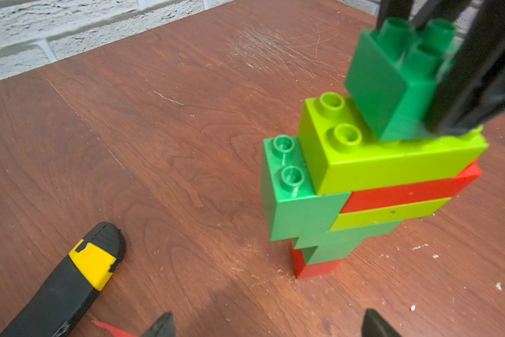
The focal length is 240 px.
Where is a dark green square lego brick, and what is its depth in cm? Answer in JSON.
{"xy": [400, 63], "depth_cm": 6.9}
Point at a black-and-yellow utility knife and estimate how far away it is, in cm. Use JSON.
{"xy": [39, 327], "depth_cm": 16.2}
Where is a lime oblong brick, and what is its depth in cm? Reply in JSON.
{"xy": [363, 218], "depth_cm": 11.0}
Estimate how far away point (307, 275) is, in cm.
20.4
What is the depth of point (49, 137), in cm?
27.9
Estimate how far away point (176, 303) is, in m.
0.189
